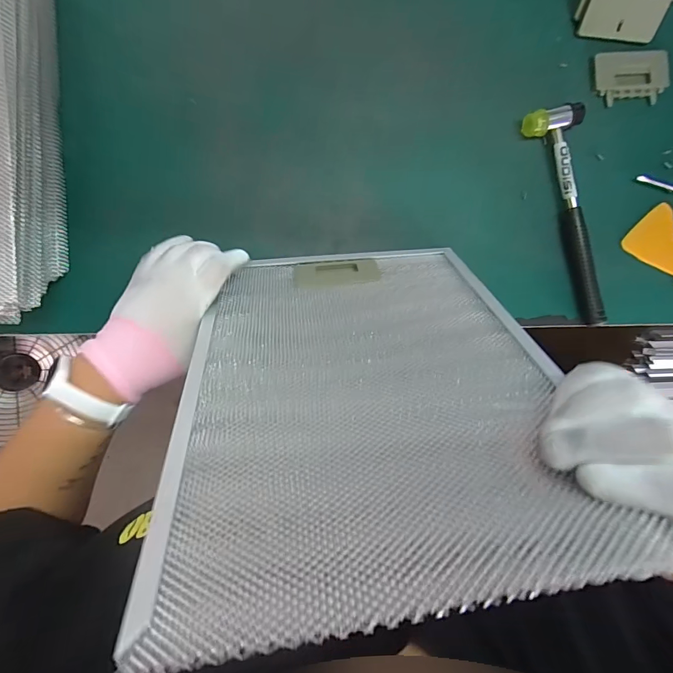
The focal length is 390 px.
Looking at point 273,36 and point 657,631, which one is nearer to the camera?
point 657,631

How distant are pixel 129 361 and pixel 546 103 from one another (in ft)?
1.68

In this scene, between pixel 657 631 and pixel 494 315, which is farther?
pixel 494 315

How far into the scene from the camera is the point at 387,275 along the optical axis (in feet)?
1.31

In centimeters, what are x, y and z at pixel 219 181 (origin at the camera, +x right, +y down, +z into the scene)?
(-12.7, -16.7, 42.2)

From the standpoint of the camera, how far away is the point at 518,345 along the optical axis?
288 mm

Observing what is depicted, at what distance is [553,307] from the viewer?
456 millimetres

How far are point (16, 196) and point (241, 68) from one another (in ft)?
0.84

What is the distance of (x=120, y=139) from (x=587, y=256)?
0.51 metres

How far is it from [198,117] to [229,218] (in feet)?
0.34

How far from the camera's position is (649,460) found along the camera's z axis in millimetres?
176

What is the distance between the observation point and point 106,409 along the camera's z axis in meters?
0.31

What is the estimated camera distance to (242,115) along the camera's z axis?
0.42 m

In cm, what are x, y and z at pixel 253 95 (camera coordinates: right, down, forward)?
(-8.9, -25.9, 41.9)

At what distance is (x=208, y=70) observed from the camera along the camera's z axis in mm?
411

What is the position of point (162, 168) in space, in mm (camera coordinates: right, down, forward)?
(-181, -174, 406)

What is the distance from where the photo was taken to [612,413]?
0.19 meters

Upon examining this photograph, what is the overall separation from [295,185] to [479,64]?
0.867 feet

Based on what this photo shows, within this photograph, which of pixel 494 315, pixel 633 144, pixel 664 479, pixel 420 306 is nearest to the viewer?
pixel 664 479

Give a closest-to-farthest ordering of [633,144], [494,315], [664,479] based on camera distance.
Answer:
[664,479], [494,315], [633,144]

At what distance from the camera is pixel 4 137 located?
339 mm

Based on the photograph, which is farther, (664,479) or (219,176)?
(219,176)

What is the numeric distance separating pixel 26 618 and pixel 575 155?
2.035 feet
